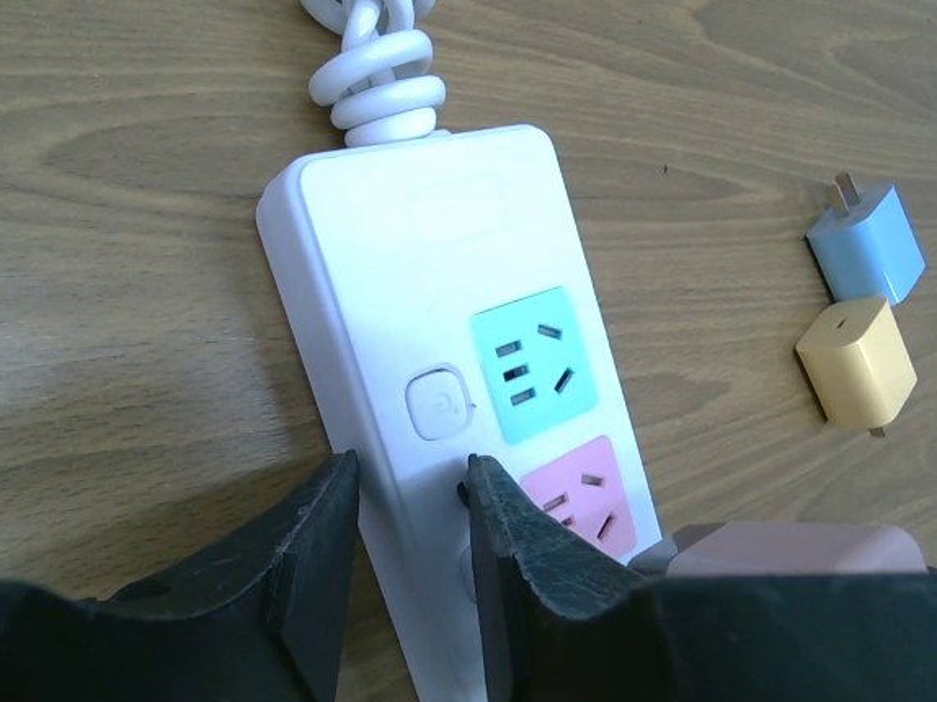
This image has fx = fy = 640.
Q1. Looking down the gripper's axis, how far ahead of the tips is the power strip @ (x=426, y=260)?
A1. about 3.6 cm

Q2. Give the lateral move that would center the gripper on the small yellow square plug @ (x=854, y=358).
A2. right 17.6 cm

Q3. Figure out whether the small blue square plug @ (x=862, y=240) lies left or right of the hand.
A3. right

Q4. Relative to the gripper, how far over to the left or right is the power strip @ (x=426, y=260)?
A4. right 0.4 cm

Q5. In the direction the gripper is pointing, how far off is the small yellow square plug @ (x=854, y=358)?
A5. about 9.2 cm

